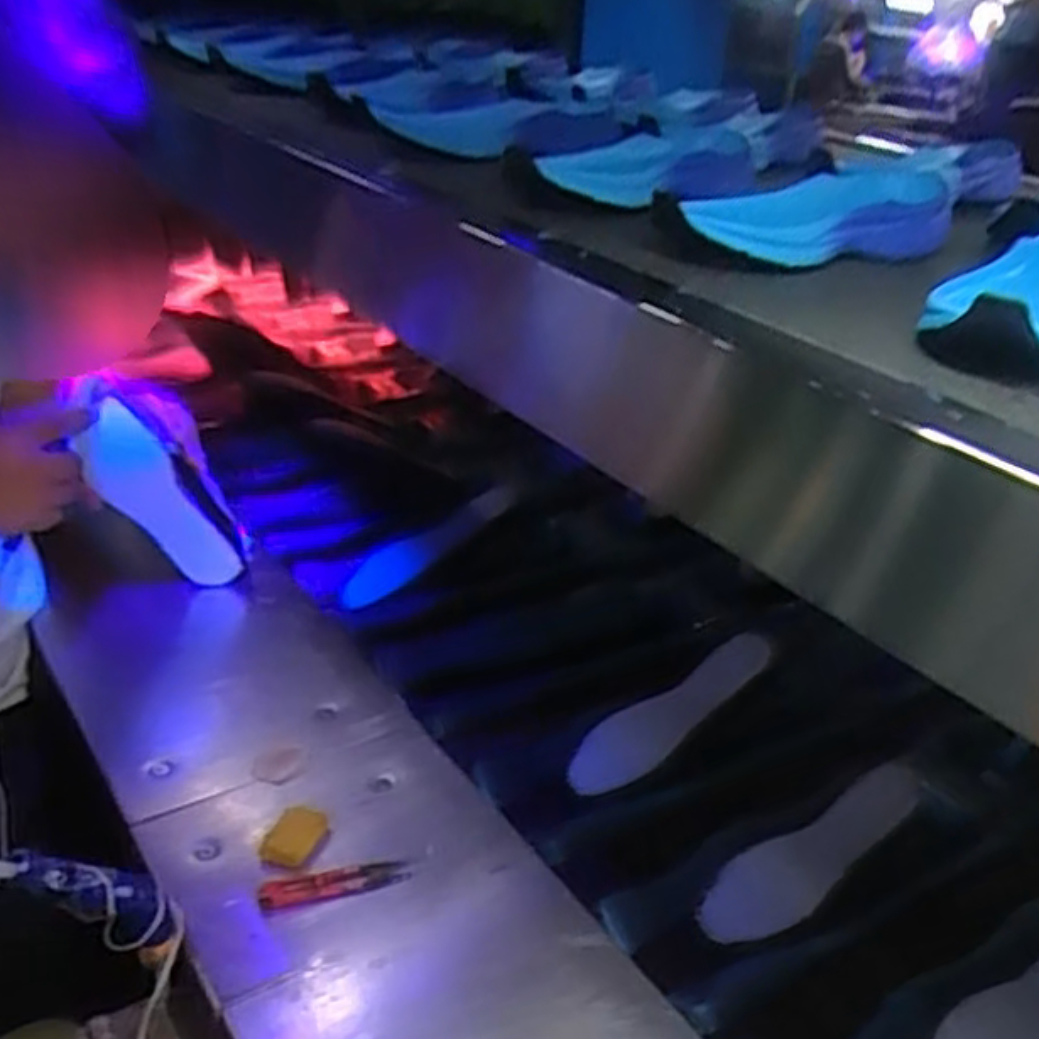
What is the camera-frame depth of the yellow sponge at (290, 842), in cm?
74.4
